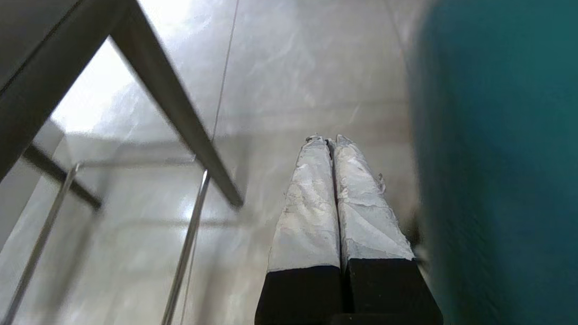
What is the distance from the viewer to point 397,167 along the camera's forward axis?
0.886m

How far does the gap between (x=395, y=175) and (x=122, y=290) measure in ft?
2.278

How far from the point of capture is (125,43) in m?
0.461

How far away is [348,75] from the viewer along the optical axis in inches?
44.03

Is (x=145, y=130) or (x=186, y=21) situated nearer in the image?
(x=145, y=130)

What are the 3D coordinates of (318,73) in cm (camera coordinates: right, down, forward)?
(9.6, -29.4, 114.2)

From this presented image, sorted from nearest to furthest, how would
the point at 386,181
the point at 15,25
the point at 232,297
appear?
the point at 15,25 < the point at 232,297 < the point at 386,181

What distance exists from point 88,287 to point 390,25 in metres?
1.223

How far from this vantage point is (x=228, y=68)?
1204 mm

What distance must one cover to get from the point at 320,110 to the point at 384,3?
61.2cm

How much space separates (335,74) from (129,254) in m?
0.795

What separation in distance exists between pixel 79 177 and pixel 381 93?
91.3 cm

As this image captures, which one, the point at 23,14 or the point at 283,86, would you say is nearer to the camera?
the point at 23,14

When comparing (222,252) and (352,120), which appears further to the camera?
(352,120)

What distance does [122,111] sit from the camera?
112.6cm

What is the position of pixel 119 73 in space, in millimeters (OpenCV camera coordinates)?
(-604, -317, 1248)

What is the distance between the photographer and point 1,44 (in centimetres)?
32.2

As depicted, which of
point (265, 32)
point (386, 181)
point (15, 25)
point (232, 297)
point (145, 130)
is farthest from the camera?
point (265, 32)

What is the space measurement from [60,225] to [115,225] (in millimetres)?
151

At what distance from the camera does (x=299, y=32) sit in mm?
1288

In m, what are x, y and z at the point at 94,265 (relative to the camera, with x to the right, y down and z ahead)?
(-0.454, 0.241, 0.807)

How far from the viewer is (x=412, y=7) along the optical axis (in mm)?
1298

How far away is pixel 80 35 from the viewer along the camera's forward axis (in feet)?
1.248
